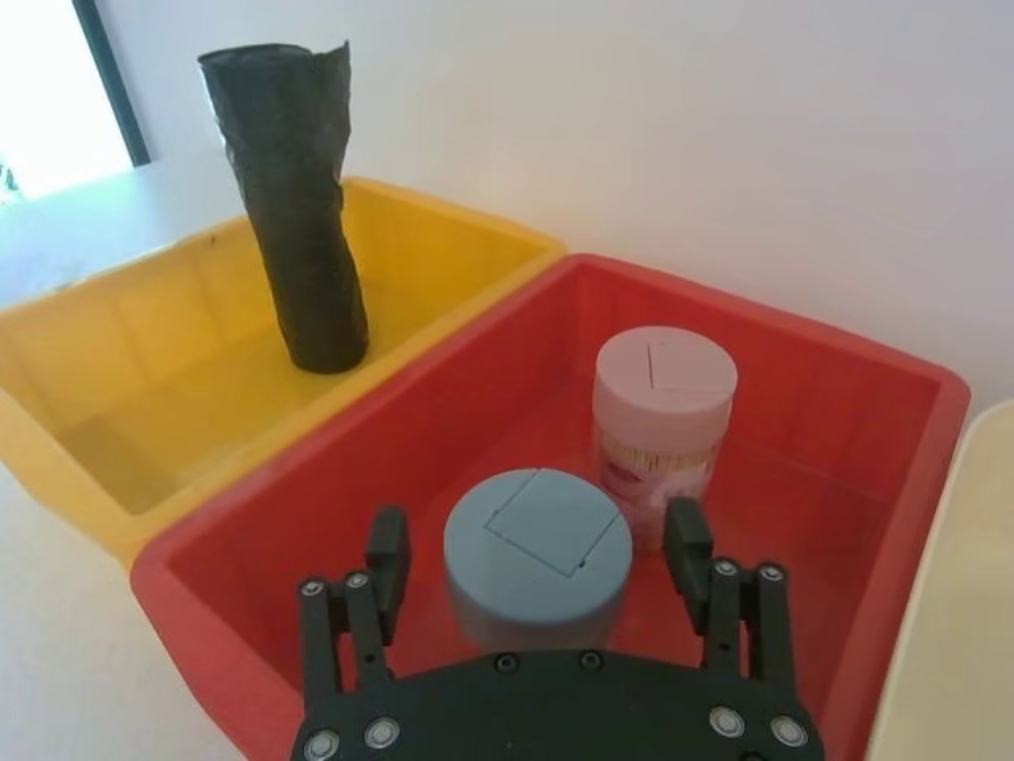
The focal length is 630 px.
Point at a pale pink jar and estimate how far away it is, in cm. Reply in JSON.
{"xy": [663, 379], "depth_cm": 21.0}
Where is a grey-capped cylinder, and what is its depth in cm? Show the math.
Location: (536, 539)
Edge pixels: (446, 562), (631, 555)
Apparent span = √((631 - 446)² + (562 - 555)²) = 185 px
Real span ≈ 4.7 cm
Distance from the camera = focal length · real span / apparent span = 630 · 4.7 / 185 = 16.0 cm
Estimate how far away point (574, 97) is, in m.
0.342
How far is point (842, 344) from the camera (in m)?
0.249
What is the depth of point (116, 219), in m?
0.532
